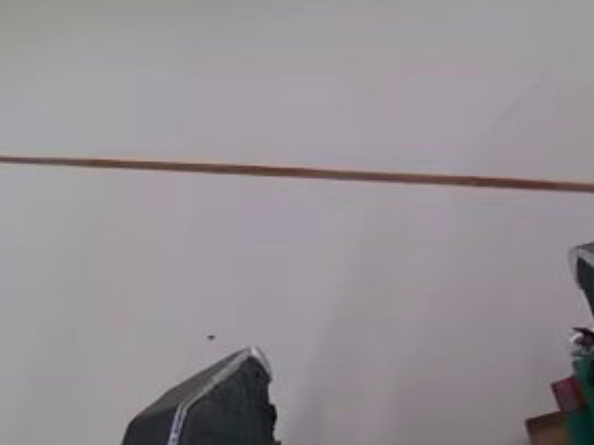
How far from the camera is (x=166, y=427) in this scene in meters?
0.080

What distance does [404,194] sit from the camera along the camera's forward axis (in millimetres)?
174

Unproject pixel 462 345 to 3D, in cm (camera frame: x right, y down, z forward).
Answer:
(2.9, 2.2, 14.3)

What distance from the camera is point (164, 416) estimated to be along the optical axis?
0.267 feet

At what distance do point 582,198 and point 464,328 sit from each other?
0.119 ft

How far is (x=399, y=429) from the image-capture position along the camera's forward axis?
0.135m

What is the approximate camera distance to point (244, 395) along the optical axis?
0.339 feet

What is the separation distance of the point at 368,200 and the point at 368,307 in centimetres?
2.9

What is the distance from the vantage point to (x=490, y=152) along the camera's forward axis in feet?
0.572

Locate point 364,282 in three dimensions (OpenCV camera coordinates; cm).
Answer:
(1.3, 1.2, 16.2)

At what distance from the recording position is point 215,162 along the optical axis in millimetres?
208

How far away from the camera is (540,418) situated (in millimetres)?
124

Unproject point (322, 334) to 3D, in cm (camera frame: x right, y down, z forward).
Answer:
(0.5, 2.1, 15.6)

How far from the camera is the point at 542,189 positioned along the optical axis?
0.533ft

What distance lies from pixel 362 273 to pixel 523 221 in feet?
0.108
